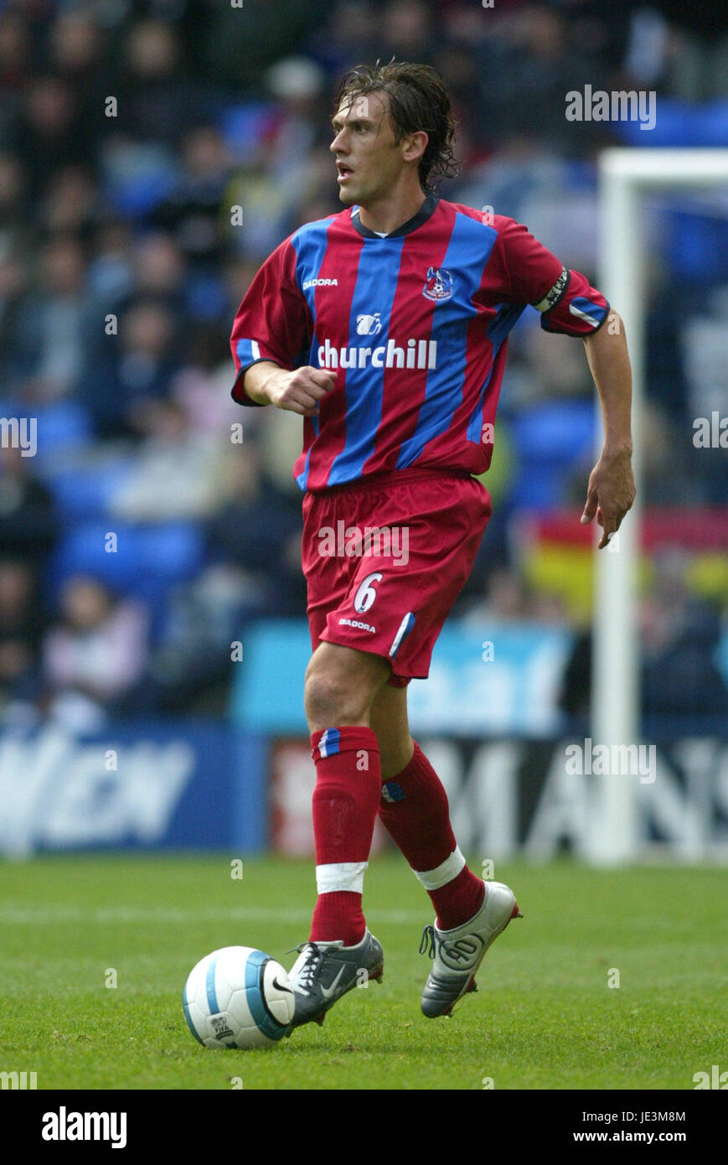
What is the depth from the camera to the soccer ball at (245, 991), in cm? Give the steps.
Opposite edges: (182, 1002), (295, 1002)
Actual size parallel to the image plane ≈ 23.6 cm
Apparent size = 295 - 182 = 113 px
Focal length ≈ 3530 px
Depth = focal length * actual size / apparent size = 3530 * 23.6 / 113 = 737.2 cm
